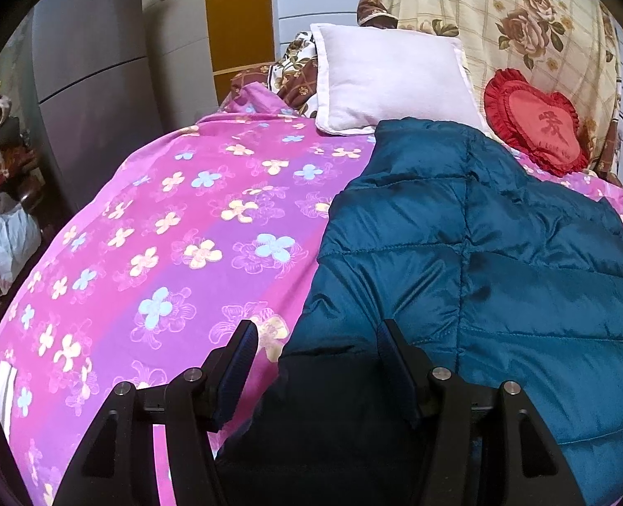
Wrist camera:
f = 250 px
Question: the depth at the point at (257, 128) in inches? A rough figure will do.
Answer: The depth is 19 inches.

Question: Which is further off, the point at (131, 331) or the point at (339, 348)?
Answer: Looks like the point at (131, 331).

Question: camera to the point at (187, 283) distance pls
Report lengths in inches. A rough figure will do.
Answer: I'd estimate 8 inches.

